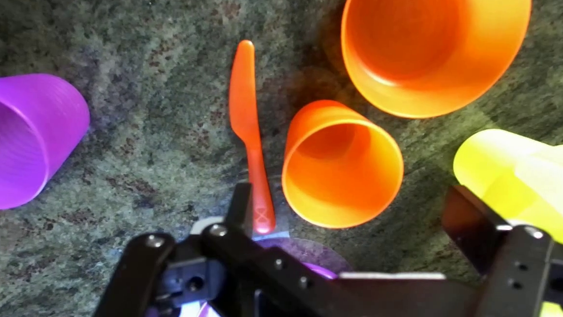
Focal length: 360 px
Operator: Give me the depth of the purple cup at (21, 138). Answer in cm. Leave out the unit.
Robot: 27.0
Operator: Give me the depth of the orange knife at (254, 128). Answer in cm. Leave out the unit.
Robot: 29.2
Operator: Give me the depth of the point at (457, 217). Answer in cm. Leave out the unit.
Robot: 14.8
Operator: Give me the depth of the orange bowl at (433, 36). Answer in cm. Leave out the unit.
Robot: 27.0
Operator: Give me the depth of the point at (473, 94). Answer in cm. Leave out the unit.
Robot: 24.6
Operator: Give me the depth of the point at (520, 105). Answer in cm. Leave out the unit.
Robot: 30.1
